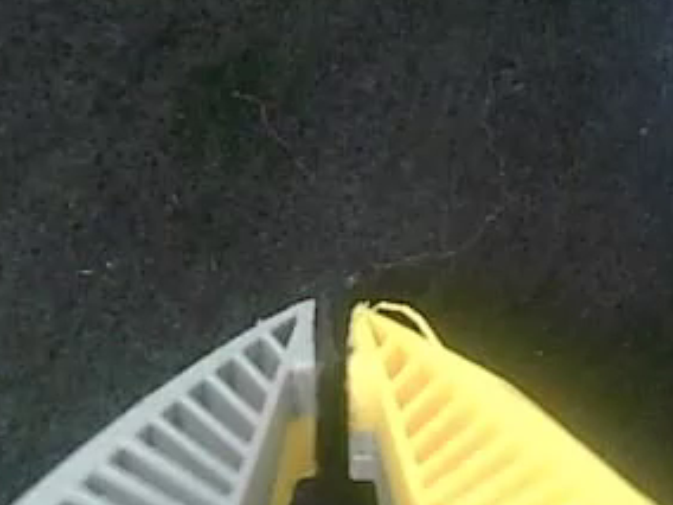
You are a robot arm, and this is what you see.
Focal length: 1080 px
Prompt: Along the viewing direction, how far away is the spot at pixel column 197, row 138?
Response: The estimated depth of the spot at pixel column 197, row 138 from the camera is 13 cm.

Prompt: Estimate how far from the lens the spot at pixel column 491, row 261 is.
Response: The spot at pixel column 491, row 261 has a depth from the camera of 13 cm.

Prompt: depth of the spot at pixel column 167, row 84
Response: The estimated depth of the spot at pixel column 167, row 84 from the camera is 13 cm.

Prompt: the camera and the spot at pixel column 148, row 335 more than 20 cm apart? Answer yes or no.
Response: no

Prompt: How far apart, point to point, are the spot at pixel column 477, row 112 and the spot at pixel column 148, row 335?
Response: The distance from the spot at pixel column 477, row 112 to the spot at pixel column 148, row 335 is 5 cm.

